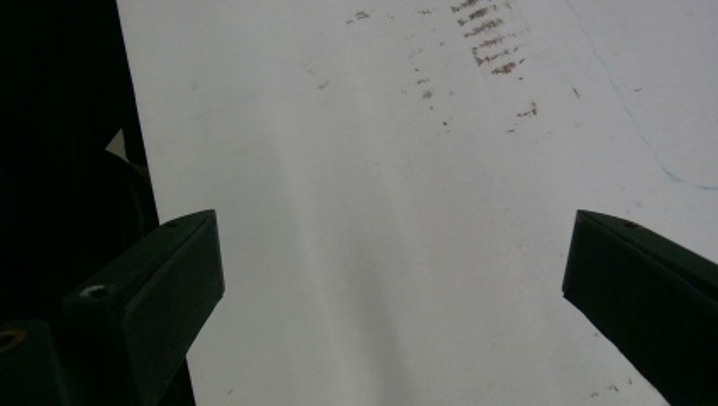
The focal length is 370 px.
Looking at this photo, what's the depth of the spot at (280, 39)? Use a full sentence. The spot at (280, 39) lies at roughly 24.9 cm from the camera.
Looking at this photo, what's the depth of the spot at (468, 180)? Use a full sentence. The spot at (468, 180) lies at roughly 22.3 cm from the camera.
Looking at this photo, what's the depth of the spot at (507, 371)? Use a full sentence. The spot at (507, 371) lies at roughly 19.8 cm from the camera.
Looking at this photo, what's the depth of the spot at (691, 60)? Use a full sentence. The spot at (691, 60) lies at roughly 23.6 cm from the camera.
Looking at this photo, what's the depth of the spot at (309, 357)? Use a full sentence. The spot at (309, 357) lies at roughly 20.4 cm from the camera.
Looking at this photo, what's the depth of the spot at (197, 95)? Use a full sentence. The spot at (197, 95) lies at roughly 24.3 cm from the camera.
